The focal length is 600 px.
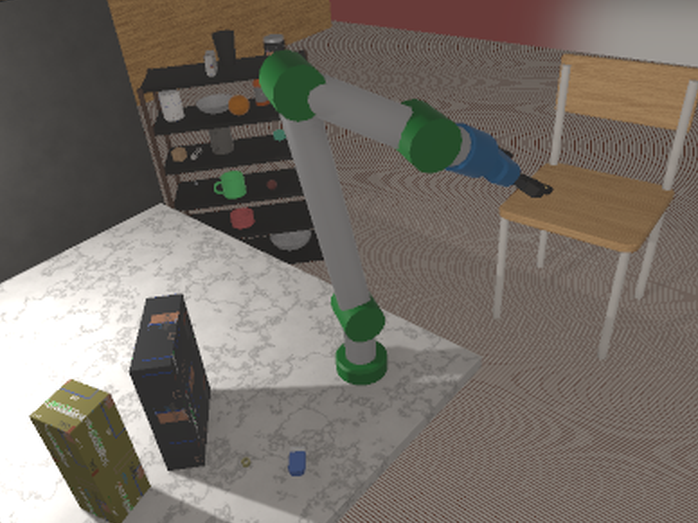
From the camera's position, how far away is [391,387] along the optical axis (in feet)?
3.380

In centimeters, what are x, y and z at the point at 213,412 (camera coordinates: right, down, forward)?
(-23.1, 25.6, 101.0)

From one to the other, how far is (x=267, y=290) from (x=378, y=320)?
38.2cm

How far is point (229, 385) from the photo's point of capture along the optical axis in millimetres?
1058

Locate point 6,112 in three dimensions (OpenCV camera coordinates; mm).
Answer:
(-734, -319, 1262)

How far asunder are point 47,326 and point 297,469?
0.673 metres

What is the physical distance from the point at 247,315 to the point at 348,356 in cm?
27.8

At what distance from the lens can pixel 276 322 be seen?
1191 mm

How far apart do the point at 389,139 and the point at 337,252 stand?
212 mm

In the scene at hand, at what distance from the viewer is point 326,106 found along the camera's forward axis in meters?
0.734

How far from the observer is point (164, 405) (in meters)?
0.837

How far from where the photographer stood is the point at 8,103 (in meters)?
1.259

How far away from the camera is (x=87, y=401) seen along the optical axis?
0.770 meters

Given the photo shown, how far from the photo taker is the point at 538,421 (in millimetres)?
1846

